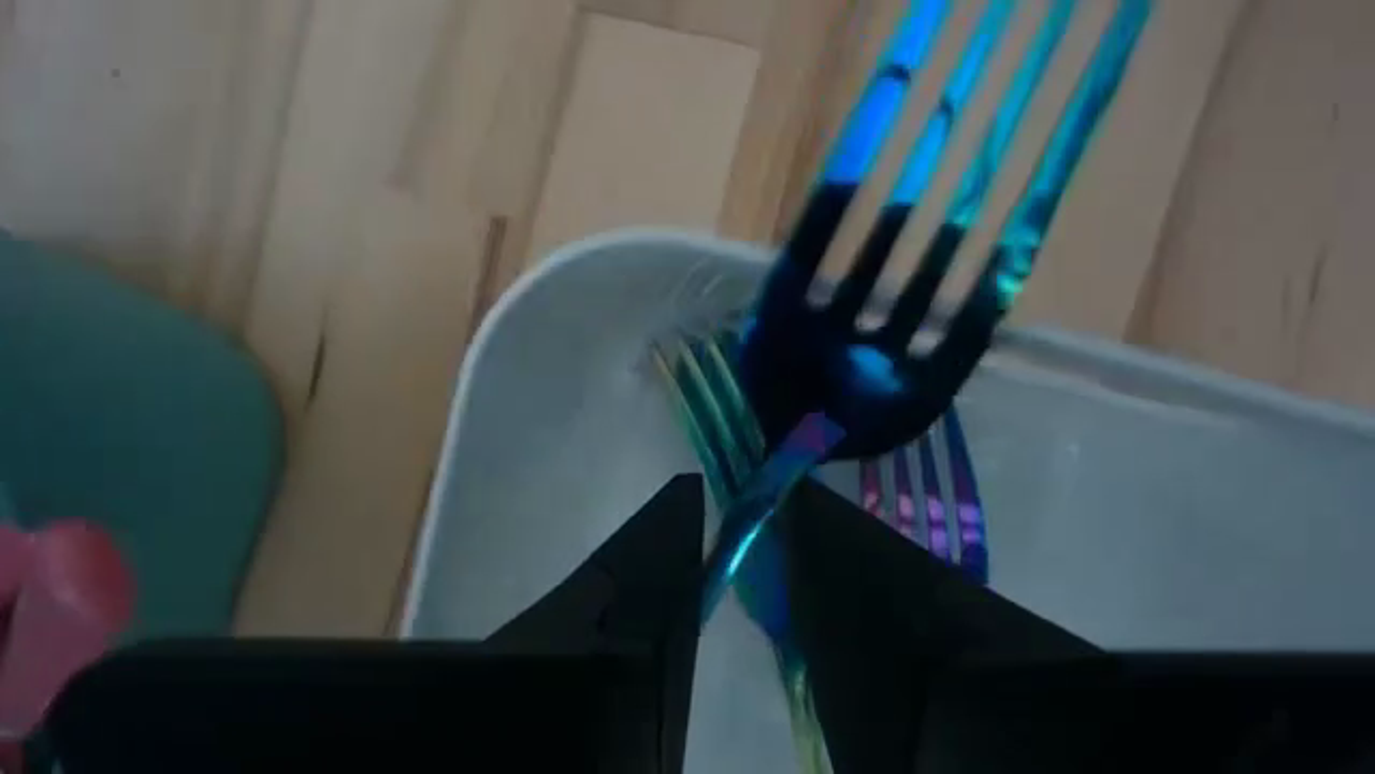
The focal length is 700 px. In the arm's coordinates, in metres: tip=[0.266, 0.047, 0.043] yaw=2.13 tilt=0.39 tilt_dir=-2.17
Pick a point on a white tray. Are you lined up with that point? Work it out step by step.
White tray: at (1176, 482)
Going straight down, the gripper lands at: (774, 477)
Gap right in the image: about 0.089 m
Gap up in the image: about 0.000 m
Image right, in the arm's axes = (cos(yaw), sin(yaw)) = (cos(2.13), sin(2.13)) = (-0.531, 0.848)
Image up, in the arm's axes = (-sin(yaw), cos(yaw)) = (-0.848, -0.531)
Move = gap right * image right + gap up * image up = 0.089 * (-0.531, 0.848) + 0.000 * (-0.848, -0.531) = (-0.047, 0.075) m
New position = tip + move = (0.266, 0.047) + (-0.047, 0.075) = (0.219, 0.122) m
Distance to move = sqrt((-0.047)^2 + 0.075^2) = 0.089 m
Lined up (within 0.02 m)? 0.089 >= 0.02, so no
